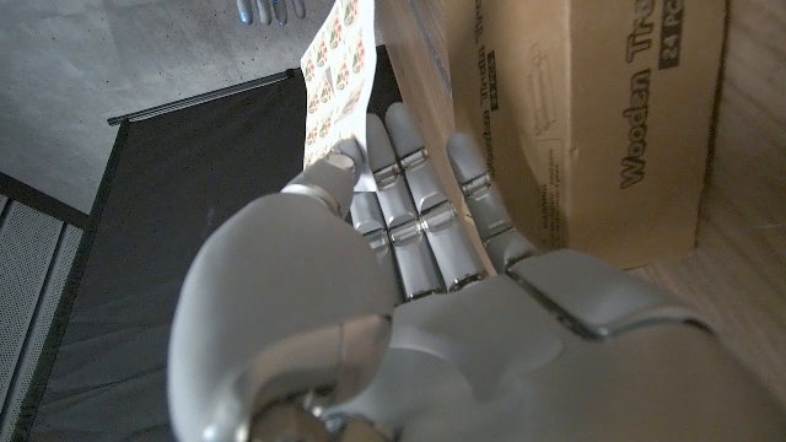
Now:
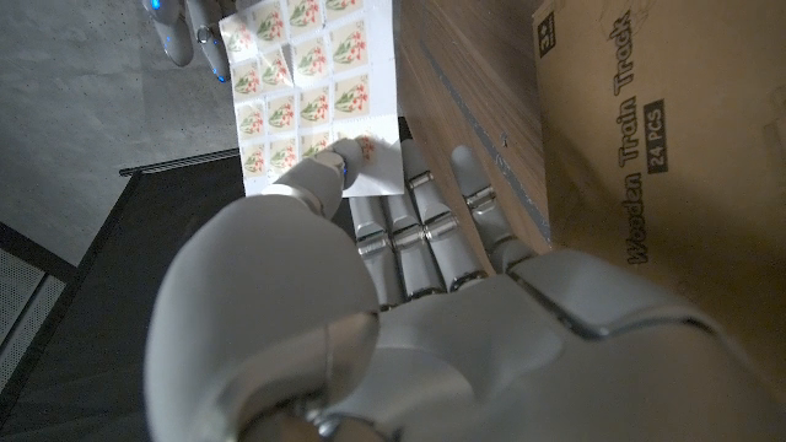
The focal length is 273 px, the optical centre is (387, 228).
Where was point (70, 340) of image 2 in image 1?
[100, 275]
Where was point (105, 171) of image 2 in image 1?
[93, 121]
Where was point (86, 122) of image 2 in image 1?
[63, 69]
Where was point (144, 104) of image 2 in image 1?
[116, 47]
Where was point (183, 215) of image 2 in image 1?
[176, 162]
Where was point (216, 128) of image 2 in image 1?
[194, 68]
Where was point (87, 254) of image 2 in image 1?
[96, 203]
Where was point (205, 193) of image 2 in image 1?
[193, 139]
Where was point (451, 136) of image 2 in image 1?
[420, 69]
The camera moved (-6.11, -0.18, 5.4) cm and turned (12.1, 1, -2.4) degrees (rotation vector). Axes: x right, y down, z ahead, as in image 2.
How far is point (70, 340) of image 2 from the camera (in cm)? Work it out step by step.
Same point in image 1: (100, 275)
Lens distortion: small, but non-square pixels can throw off triangulation
Estimated depth ≈ 52.6 cm
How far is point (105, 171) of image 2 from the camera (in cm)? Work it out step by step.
Same point in image 1: (93, 121)
Lens distortion: small, but non-square pixels can throw off triangulation
Estimated depth ≈ 97.3 cm
